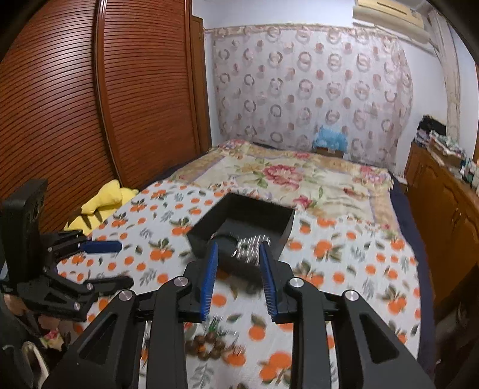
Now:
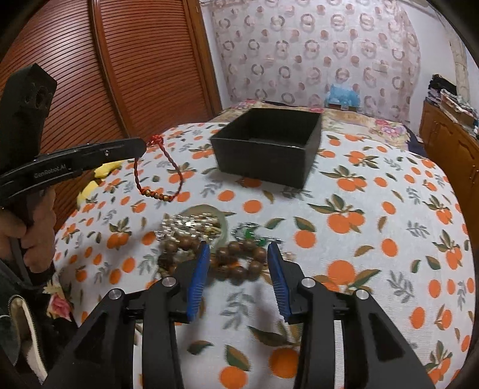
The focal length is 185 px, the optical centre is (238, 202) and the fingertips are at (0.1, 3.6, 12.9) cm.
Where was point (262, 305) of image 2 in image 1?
[219, 376]
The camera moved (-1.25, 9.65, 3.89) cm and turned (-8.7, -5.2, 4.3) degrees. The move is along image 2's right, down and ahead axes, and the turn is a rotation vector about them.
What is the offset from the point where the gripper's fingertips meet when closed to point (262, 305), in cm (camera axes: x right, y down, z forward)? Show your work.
In image 1: (219, 376)
Lens distortion: too large to triangulate
Depth ≈ 13.2 cm
Right of the camera ≈ 1.9 cm
Down from the camera ≈ 8.4 cm
From the fingertips = (right, down, depth) − fingertips = (1.9, 8.4, 13.2) − (0.1, 3.6, 12.9) = (1.8, 4.8, 0.3) cm
Between the fingers? no
